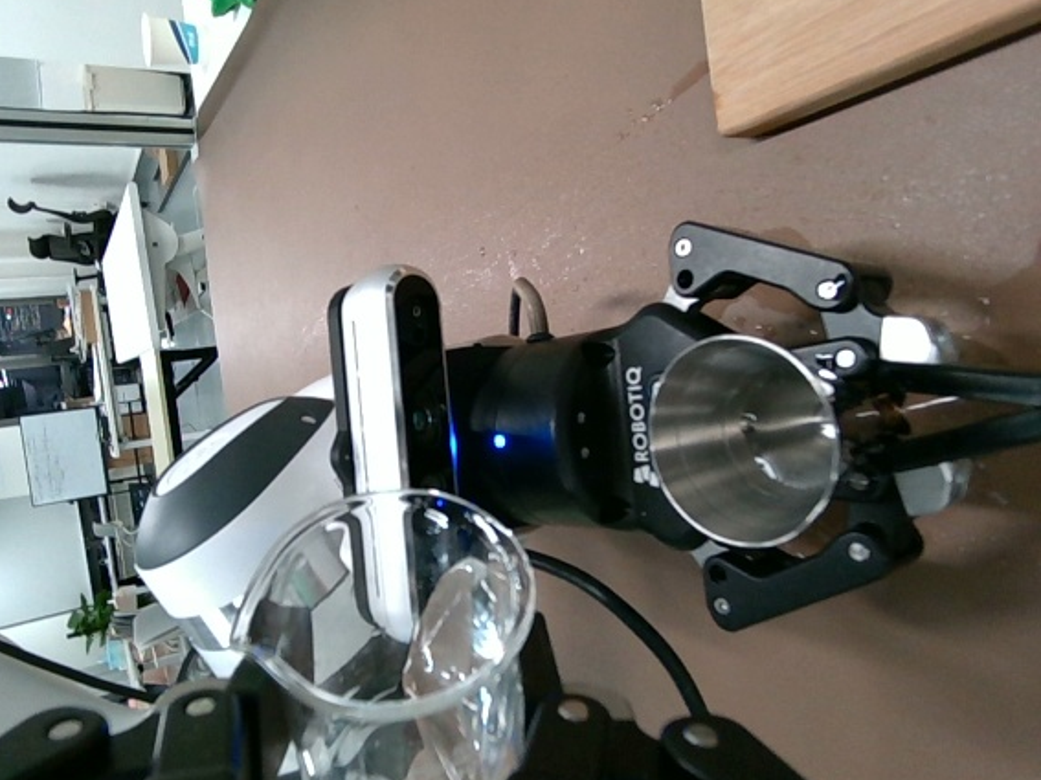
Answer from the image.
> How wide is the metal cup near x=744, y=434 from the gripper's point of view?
It measures about 5 cm.
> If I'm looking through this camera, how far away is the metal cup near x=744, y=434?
The metal cup near x=744, y=434 sits about 20 cm away.
